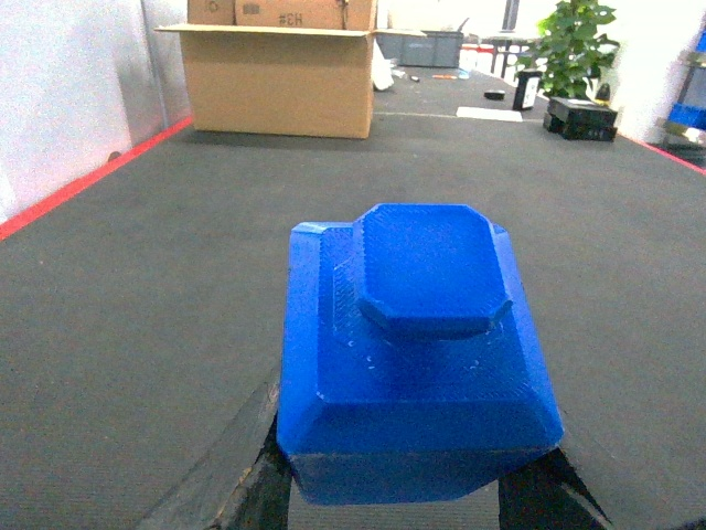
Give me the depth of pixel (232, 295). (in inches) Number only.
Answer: 20.3
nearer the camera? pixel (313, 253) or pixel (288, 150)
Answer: pixel (313, 253)
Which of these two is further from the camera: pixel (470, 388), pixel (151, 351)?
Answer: pixel (151, 351)
